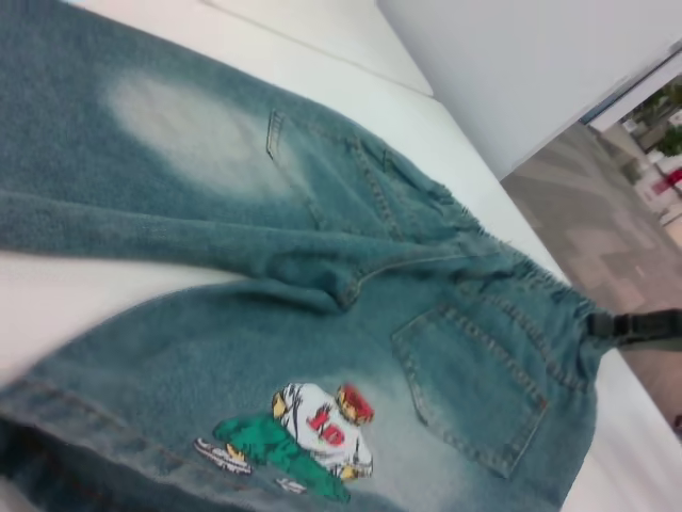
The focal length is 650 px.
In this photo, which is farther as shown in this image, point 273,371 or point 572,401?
point 572,401

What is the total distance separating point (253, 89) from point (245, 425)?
303 mm

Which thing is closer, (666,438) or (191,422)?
(191,422)

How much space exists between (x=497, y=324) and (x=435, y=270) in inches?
3.13

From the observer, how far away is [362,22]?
0.91 m

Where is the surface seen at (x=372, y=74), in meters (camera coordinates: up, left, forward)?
(0.228, -0.047, 0.799)

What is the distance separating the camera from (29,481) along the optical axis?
0.738 feet

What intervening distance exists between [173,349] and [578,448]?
1.216 feet

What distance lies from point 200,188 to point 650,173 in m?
5.77

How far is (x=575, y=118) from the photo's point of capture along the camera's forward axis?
2.997ft

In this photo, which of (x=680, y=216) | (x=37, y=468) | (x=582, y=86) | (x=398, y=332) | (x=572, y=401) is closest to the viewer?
(x=37, y=468)

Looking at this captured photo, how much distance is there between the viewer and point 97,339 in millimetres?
273

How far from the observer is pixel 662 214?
214.99 inches

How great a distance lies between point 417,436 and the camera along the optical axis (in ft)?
1.29

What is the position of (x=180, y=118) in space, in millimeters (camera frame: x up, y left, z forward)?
(91, 99, 422)

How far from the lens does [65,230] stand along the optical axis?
0.29m

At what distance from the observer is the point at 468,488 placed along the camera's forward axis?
398 mm
